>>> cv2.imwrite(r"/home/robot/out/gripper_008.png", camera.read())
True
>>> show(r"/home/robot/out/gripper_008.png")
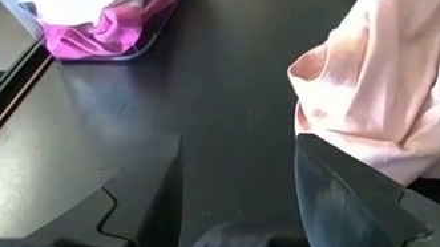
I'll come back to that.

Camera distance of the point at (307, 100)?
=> 27.1 centimetres
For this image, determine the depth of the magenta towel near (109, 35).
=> 45.5 centimetres
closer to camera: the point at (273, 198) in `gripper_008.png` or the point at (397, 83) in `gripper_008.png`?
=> the point at (397, 83) in `gripper_008.png`
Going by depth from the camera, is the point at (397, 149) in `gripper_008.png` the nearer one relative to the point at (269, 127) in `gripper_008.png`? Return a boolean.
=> true
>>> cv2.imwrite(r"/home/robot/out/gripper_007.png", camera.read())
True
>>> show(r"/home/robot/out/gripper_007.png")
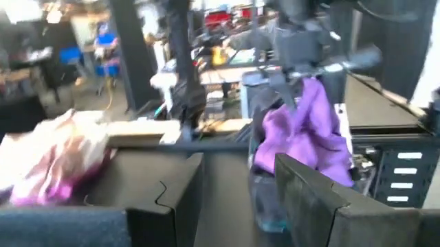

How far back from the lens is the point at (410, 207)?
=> 54.7 centimetres
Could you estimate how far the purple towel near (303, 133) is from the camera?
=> 30.6 centimetres
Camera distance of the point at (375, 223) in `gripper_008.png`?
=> 6.9 centimetres
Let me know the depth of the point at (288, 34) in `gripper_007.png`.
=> 29.0 centimetres
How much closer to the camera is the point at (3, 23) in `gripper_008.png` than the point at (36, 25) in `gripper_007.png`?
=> 91.6 centimetres
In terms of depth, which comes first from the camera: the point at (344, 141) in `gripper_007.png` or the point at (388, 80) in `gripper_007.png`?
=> the point at (344, 141) in `gripper_007.png`
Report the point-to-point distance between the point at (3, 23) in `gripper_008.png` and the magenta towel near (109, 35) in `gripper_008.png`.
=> 277.9 centimetres
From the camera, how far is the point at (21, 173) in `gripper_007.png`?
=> 42.4 centimetres
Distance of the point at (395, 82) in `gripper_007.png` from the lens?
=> 286.5 centimetres
